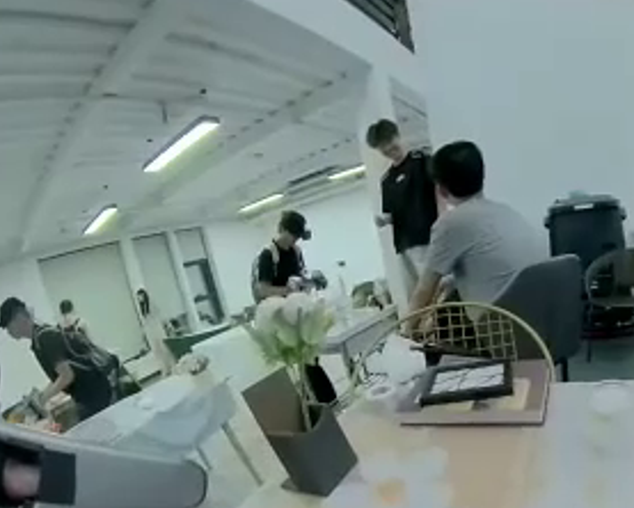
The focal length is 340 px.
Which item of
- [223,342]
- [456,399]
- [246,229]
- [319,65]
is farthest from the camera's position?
[246,229]

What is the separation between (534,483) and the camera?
26.3 centimetres

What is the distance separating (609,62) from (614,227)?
5.232 feet

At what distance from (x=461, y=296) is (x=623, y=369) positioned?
130.3 cm

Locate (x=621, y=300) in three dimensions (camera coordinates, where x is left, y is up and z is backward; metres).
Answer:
(-1.774, -0.197, -1.511)

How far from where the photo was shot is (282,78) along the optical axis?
3085mm

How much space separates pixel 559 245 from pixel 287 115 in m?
2.804

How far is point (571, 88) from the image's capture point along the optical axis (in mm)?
2352

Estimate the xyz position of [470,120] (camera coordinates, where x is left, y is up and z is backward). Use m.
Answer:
(-1.265, 1.271, -2.932)

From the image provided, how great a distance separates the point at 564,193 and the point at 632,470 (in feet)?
9.502

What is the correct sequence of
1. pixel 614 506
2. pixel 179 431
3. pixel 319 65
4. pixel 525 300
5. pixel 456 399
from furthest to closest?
pixel 319 65 → pixel 179 431 → pixel 525 300 → pixel 456 399 → pixel 614 506

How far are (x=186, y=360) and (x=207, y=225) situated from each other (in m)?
4.014

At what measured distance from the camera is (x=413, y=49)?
325.3cm

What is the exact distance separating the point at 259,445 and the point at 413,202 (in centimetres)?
204.5

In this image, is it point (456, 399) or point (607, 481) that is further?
point (456, 399)

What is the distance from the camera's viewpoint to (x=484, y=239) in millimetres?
1053

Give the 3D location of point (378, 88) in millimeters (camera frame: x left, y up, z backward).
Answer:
(-396, 1299, -2708)

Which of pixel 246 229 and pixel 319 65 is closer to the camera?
pixel 319 65

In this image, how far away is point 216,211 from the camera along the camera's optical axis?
18.750ft

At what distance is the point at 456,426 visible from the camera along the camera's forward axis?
1.438 feet

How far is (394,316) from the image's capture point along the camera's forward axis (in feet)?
8.048

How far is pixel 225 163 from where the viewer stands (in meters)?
4.326

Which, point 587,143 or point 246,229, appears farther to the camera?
point 246,229
